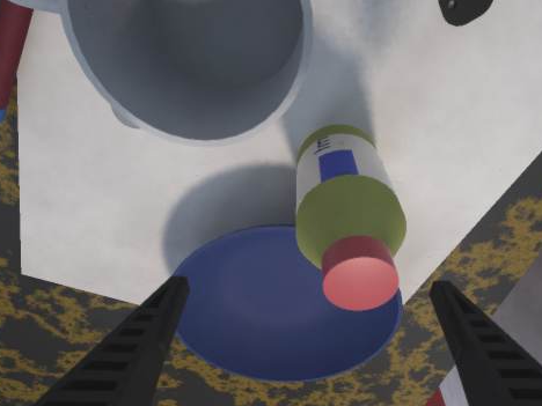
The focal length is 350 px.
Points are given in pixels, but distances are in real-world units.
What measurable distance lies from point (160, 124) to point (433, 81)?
0.490 feet

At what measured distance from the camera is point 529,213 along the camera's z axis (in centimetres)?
23.3

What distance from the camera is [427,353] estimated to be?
0.330 meters

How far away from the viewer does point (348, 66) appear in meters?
0.190

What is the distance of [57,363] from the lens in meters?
0.375

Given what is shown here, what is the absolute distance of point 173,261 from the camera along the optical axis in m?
0.283

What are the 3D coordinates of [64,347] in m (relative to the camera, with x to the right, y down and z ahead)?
(-0.200, 0.142, 0.358)

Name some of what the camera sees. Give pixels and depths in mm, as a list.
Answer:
- bowl (273, 311): 303 mm
- mug (180, 23): 182 mm
- bottle (349, 216): 142 mm
- marker (8, 37): 186 mm

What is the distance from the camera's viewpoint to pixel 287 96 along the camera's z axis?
0.126m

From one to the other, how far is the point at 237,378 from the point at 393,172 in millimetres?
280

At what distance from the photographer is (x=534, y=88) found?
0.613 feet

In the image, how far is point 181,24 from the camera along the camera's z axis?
0.182 metres

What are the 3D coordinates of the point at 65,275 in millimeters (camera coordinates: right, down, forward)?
(-167, 60, 299)
